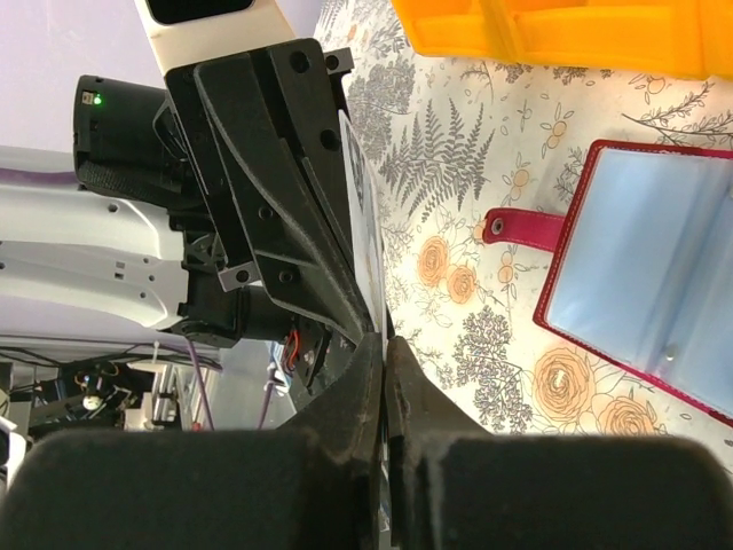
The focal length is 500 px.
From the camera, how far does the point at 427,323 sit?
37.0cm

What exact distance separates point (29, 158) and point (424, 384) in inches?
12.83

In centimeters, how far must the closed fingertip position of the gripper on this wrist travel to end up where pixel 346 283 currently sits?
2.9

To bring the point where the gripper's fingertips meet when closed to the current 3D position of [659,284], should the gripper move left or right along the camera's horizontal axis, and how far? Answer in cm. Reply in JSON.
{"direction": "right", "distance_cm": 12.0}

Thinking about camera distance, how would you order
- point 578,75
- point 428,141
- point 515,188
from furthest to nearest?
1. point 428,141
2. point 515,188
3. point 578,75

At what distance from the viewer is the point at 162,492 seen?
0.03 metres

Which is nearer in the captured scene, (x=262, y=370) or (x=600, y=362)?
(x=600, y=362)

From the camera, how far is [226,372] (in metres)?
0.87

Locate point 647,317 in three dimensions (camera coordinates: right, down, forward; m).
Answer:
(0.123, 0.019, 0.209)

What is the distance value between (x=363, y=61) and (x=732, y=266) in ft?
1.46

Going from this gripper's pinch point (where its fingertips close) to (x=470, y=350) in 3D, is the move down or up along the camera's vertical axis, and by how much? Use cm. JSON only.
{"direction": "down", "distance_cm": 3.0}

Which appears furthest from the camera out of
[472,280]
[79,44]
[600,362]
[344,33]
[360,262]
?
[79,44]

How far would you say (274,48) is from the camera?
0.19 meters

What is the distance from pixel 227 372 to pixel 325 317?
72.6 centimetres

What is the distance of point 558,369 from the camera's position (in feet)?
0.86

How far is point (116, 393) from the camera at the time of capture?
55.32 inches

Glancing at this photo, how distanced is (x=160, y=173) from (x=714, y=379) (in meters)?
0.28

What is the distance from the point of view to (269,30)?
199 millimetres

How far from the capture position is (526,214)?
282 millimetres

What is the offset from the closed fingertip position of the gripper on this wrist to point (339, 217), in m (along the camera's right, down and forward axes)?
(-0.016, -0.041, 0.031)

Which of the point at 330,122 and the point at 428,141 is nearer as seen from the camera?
the point at 330,122

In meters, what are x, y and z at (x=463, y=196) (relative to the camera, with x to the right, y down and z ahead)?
(0.070, -0.056, 0.355)

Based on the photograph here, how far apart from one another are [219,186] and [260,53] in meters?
0.06

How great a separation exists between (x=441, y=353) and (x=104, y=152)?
239 mm

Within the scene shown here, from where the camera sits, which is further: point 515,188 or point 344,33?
point 344,33

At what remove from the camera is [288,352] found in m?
0.59

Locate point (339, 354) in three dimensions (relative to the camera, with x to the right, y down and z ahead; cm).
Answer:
(-2.6, 7.8, 48.9)
